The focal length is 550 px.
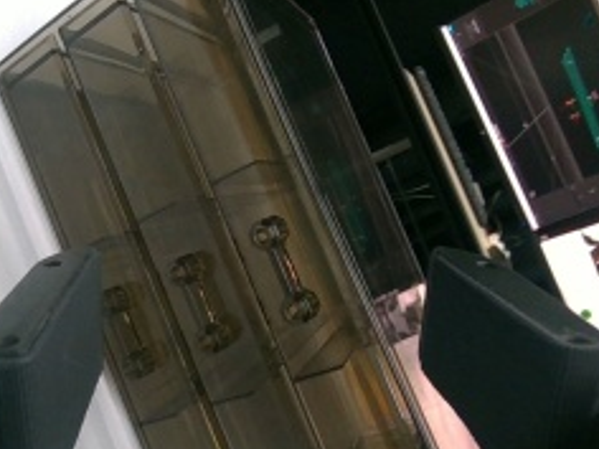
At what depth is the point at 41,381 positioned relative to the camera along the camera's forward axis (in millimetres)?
64

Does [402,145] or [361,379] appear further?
[402,145]

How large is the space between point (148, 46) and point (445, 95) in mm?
1605

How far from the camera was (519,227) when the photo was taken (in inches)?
63.21

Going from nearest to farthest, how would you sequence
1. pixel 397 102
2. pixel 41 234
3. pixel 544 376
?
pixel 544 376 → pixel 41 234 → pixel 397 102

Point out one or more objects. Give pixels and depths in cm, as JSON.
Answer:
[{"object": "drawer handles", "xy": [196, 300], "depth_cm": 19.1}, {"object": "lit monitor", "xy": [569, 84], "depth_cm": 159.6}]

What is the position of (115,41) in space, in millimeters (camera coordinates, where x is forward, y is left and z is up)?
(192, 66, 65)

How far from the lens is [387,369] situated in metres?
0.17

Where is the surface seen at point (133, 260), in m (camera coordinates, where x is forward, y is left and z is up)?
(0.197, 0.061, -0.013)

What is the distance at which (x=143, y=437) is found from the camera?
20.3cm

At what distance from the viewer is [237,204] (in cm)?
18.4

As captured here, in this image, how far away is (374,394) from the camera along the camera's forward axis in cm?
17.7

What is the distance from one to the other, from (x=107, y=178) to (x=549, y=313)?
0.520 feet

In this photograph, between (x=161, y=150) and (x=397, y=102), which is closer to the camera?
(x=161, y=150)

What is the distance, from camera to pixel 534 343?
78 mm

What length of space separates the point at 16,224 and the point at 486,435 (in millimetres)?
170

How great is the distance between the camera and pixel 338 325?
0.18 meters

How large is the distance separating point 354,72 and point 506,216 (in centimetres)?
66.3
